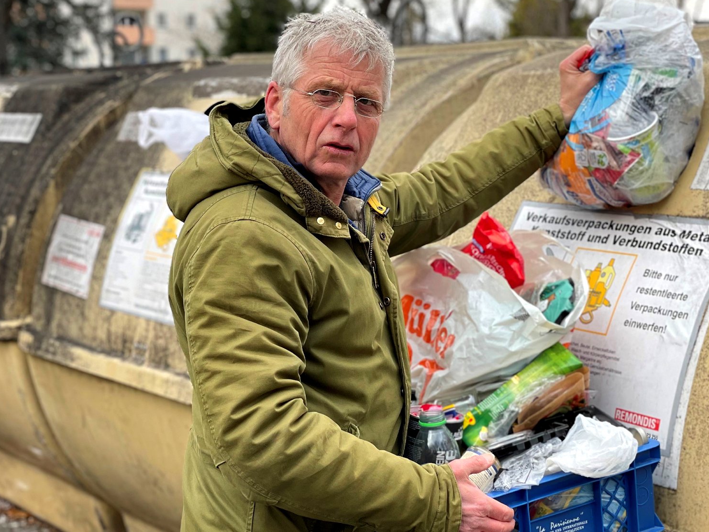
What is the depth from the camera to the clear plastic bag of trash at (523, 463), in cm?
194.4
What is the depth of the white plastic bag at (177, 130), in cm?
340.2
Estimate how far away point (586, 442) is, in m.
1.921
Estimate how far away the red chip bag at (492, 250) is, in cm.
229.9
